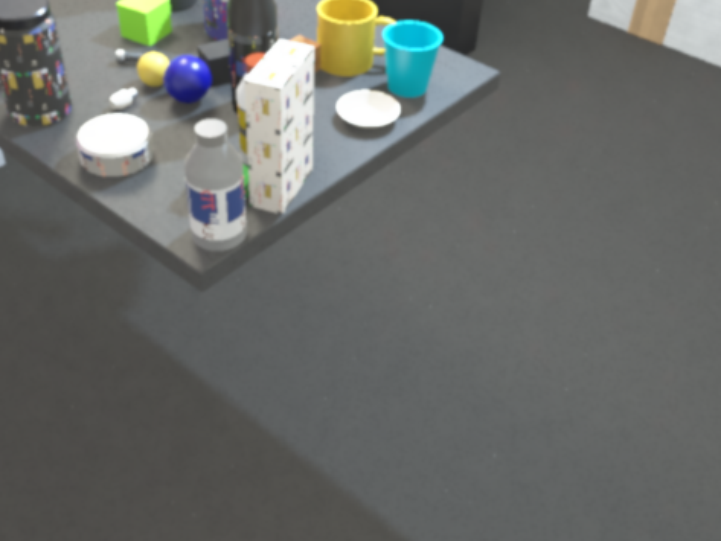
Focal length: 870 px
**Length of the straight line joining the jar seen at column 28, row 58 and the can seen at column 115, row 145?
[a] 0.049 metres [b] 0.084 metres [c] 0.252 metres [d] 0.146 metres**
d

**what depth is the jar seen at column 28, row 58 at
[a] 0.989 metres [b] 0.506 metres**
a

**Between the bowl seen at column 368, row 108 and the cup seen at column 410, row 63, what's the distance?
[a] 0.125 metres [b] 0.050 metres [c] 0.079 metres**
c

